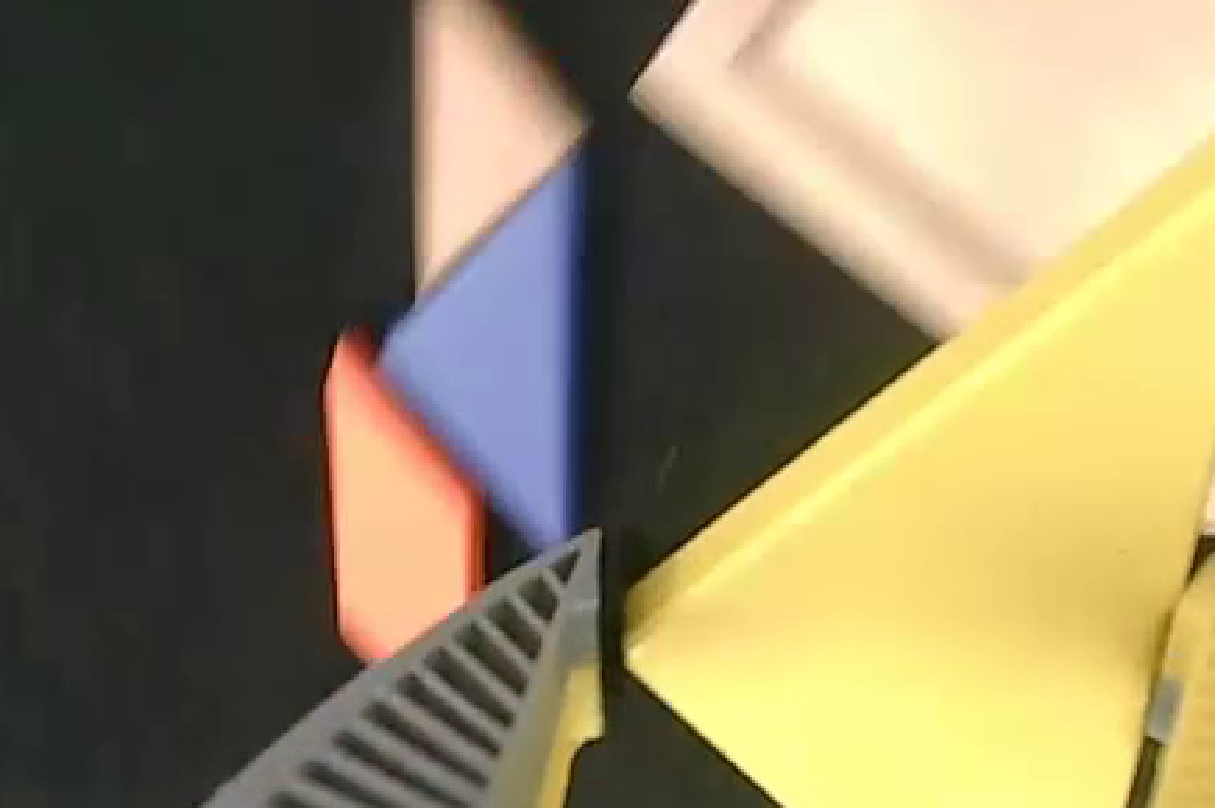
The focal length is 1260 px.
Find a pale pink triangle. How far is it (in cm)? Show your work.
Location: (483, 84)
Endpoints: (416, 118), (581, 116)
Apparent span = √((581 − 416)² + (118 − 116)²) = 165 px
Physical span ≈ 2.7 cm
Depth = focal length × physical span ÷ apparent span = 1260 × 2.7 ÷ 165 = 20.6 cm
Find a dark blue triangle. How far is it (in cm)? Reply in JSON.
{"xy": [508, 363], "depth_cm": 20.9}
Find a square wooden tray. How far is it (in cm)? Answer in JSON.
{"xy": [787, 115], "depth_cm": 19.3}
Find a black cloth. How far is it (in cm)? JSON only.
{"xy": [76, 57], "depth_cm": 22.0}
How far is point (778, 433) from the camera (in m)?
0.210
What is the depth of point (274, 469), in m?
0.235
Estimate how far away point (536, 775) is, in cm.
10.2
